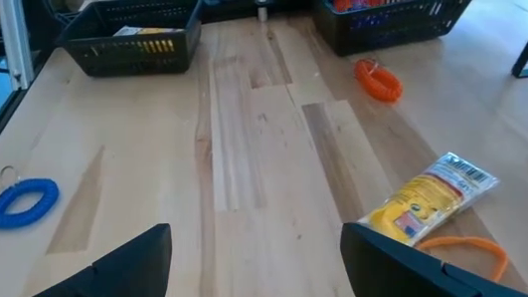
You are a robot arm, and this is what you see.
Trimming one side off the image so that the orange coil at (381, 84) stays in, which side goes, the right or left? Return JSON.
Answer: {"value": "left"}
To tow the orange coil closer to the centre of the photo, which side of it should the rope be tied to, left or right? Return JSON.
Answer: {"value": "left"}
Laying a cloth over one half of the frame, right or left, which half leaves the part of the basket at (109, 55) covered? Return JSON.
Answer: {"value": "left"}
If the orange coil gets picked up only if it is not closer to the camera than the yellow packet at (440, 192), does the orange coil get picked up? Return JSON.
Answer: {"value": "yes"}
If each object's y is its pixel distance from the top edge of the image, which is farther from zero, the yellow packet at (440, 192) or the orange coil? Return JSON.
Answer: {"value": "the yellow packet"}
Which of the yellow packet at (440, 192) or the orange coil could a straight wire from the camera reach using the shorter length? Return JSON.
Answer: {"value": "the yellow packet"}
